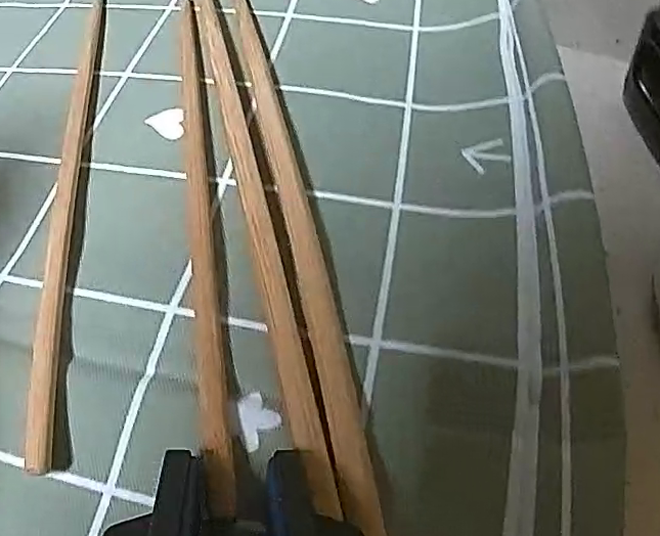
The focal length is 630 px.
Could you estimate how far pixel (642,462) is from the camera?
~13.6 centimeters
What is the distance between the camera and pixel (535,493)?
~12.2 centimeters
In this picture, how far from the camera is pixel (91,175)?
~18.0 centimeters
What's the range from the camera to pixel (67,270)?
~15.7 centimeters
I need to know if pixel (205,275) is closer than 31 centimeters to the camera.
Yes
